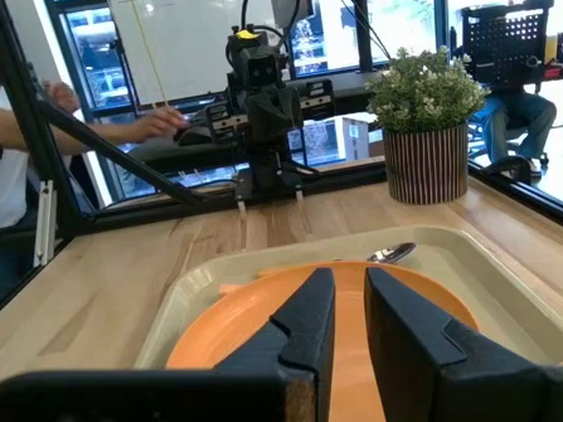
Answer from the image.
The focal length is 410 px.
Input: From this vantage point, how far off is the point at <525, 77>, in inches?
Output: The camera is 90.3 in from the point at <525, 77>.
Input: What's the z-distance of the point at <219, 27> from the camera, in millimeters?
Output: Approximately 2953 mm.
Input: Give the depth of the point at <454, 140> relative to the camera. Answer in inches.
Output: Close to 23.5 in.
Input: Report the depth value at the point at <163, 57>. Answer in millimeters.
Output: Roughly 3039 mm.
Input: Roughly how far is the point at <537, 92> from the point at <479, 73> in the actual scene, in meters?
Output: Estimated: 0.689 m.
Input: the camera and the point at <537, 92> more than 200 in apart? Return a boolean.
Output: false
